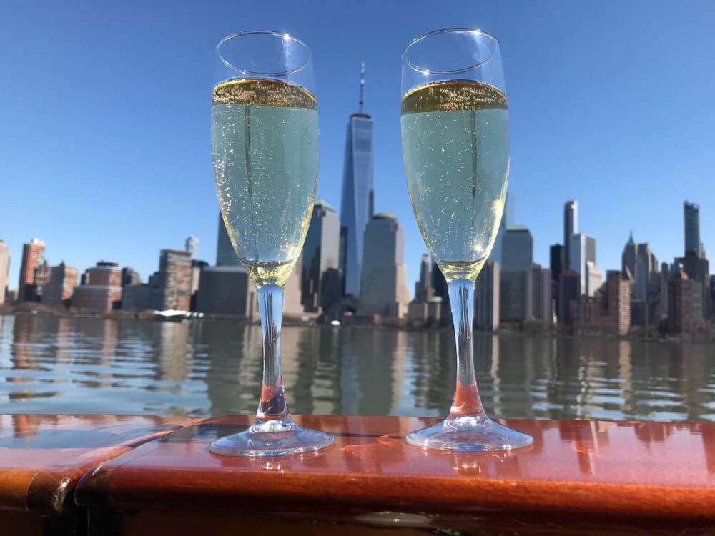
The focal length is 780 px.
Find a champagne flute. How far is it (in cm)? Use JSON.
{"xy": [267, 201], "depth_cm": 38.6}
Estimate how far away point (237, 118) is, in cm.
39.0
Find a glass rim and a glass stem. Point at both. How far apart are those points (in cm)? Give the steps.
Glass rim: at (264, 33), depth: about 40.0 cm
Glass stem: at (465, 350), depth: about 37.8 cm
Gap across the image: about 19.0 cm
Depth gap = 40.0 - 37.8 = 2.2 cm
Straight-line distance = sqrt(gap across the image^2 + depth gap^2) = sqrt(19.0^2 + 2.2^2) = 19.1 cm
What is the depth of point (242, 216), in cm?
38.7
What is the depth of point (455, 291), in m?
0.392
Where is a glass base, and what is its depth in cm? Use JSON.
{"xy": [469, 435], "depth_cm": 35.4}
